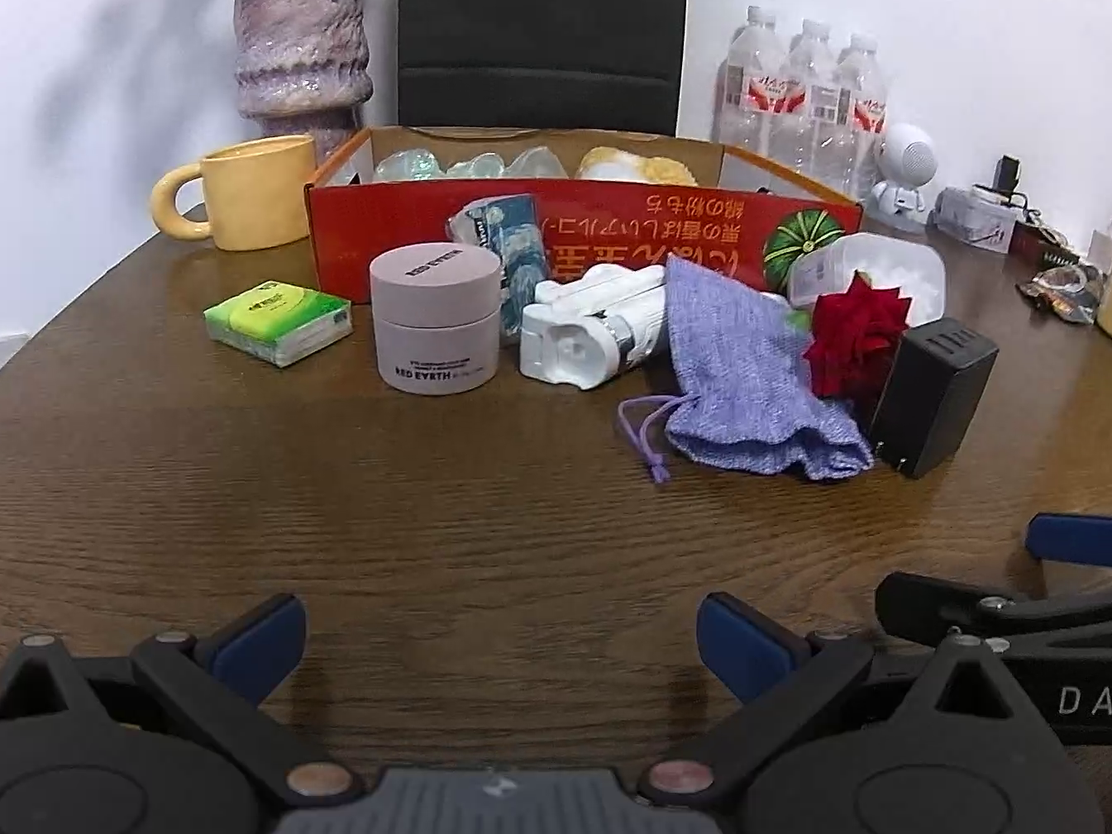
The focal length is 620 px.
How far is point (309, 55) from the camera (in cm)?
43.0
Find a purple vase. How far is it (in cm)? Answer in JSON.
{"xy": [298, 46], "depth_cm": 42.4}
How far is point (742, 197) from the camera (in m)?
0.300
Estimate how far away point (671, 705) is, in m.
0.141
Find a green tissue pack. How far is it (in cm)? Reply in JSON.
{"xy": [277, 320], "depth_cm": 27.3}
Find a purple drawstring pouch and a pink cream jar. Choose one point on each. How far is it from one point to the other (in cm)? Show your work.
Purple drawstring pouch: pixel (750, 377), depth ≈ 22.8 cm
Pink cream jar: pixel (435, 329), depth ≈ 23.6 cm
Difference across the image ≈ 12.4 cm
Depth difference = 23.6 − 22.8 = 0.8 cm
Total distance = √(difference across the image² + depth difference²) = √(12.4² + 0.8²) = 12.4 cm
